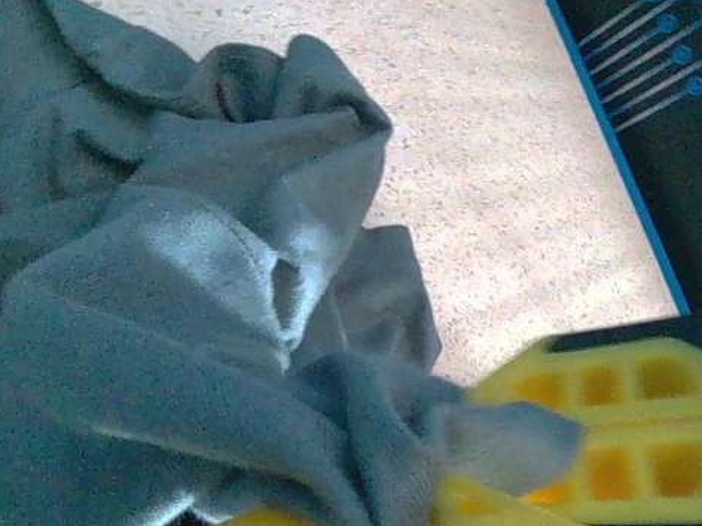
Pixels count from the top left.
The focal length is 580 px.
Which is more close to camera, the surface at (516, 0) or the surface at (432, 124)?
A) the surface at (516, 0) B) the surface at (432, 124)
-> B
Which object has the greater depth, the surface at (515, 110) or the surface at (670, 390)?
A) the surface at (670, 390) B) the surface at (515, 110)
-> B
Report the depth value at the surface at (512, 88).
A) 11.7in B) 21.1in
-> B
